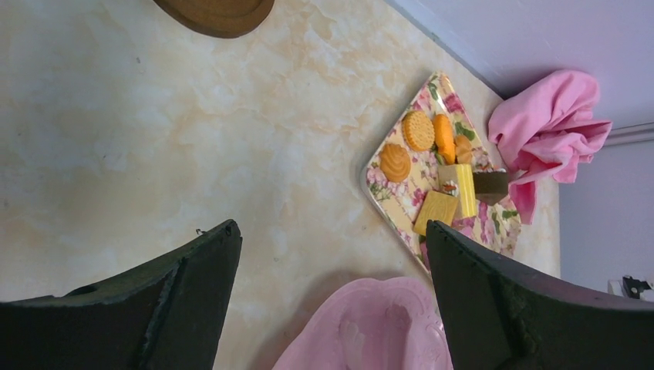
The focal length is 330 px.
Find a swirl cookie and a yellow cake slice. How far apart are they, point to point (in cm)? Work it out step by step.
Swirl cookie: at (393, 156), depth ≈ 35.0 cm
Yellow cake slice: at (439, 204), depth ≈ 38.5 cm
Offset in the image plane ≈ 7.9 cm
Depth offset = 38.5 − 35.0 = 3.5 cm
Distance = √(offset in the image plane² + depth offset²) = √(7.9² + 3.5²) = 8.6 cm
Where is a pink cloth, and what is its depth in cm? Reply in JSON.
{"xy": [546, 132], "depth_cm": 55.4}
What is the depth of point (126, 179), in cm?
20.8
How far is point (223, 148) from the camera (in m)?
0.25
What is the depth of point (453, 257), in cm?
11.5
